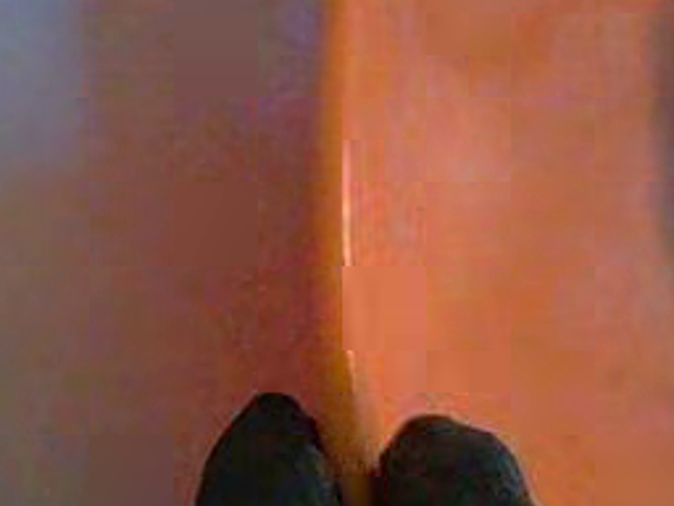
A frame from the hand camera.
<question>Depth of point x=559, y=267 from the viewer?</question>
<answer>About 16.6 centimetres</answer>
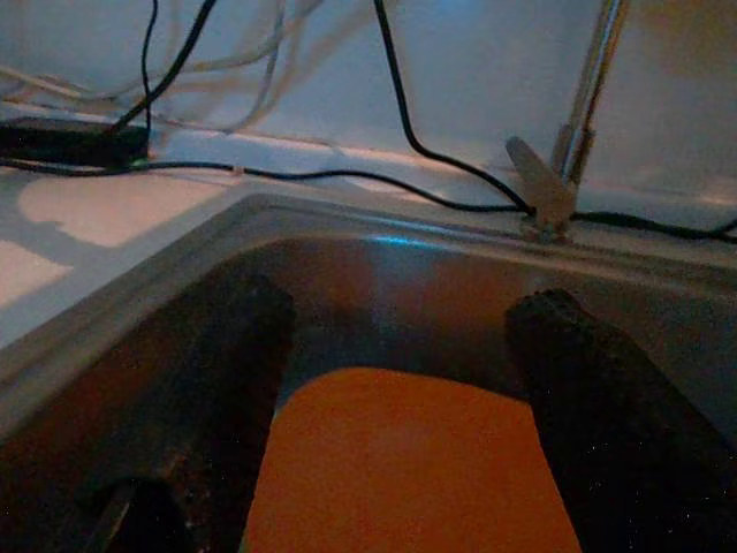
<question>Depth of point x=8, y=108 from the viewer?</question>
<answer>About 49.3 centimetres</answer>
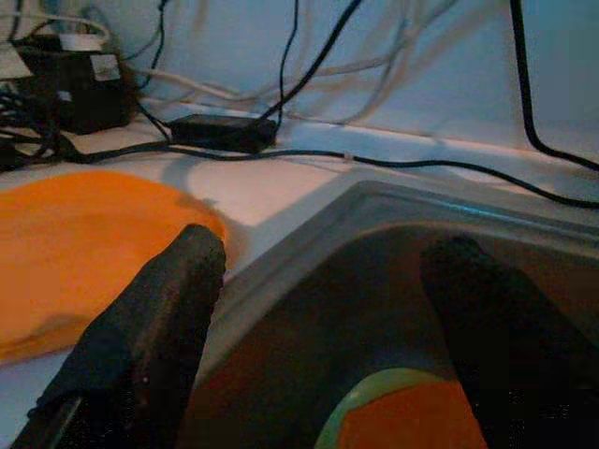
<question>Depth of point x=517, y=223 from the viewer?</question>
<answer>About 30.8 centimetres</answer>
